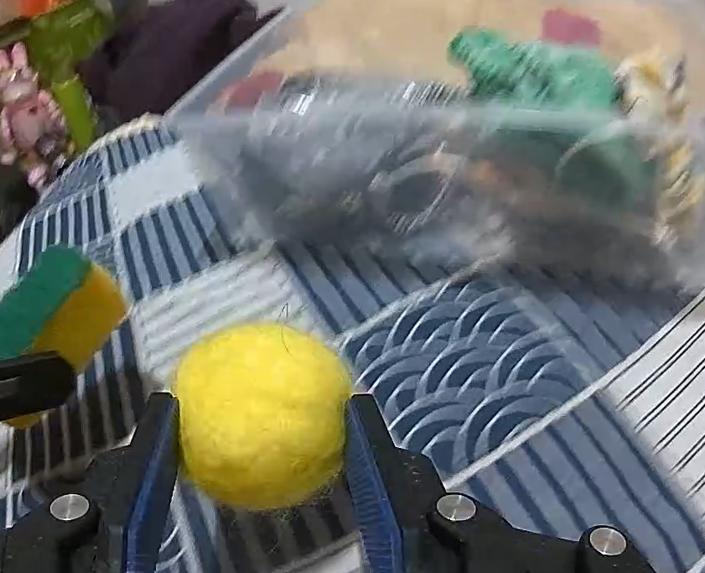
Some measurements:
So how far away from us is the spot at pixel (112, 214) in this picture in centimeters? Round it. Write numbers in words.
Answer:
thirty centimetres
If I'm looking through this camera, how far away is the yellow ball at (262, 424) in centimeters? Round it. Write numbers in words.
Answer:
ten centimetres
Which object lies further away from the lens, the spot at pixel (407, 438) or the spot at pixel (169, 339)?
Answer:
the spot at pixel (169, 339)
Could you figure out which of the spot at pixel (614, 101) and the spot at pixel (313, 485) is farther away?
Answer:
the spot at pixel (614, 101)
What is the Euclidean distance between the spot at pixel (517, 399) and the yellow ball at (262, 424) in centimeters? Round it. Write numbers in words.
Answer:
ten centimetres
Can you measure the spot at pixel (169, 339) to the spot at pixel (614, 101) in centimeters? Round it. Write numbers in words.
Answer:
twenty-one centimetres
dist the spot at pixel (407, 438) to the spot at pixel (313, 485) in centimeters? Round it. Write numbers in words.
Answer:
six centimetres
